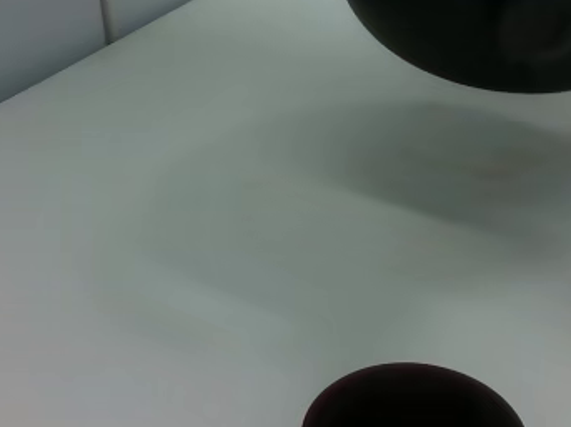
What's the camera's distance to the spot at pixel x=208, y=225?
approximately 14.5 in

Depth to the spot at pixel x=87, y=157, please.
approximately 16.5 in

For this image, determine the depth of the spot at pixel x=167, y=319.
approximately 12.8 in

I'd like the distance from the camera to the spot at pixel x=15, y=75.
approximately 19.0 in

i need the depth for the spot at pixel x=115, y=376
approximately 11.9 in

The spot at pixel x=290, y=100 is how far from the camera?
approximately 17.8 in

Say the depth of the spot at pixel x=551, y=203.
approximately 14.4 in

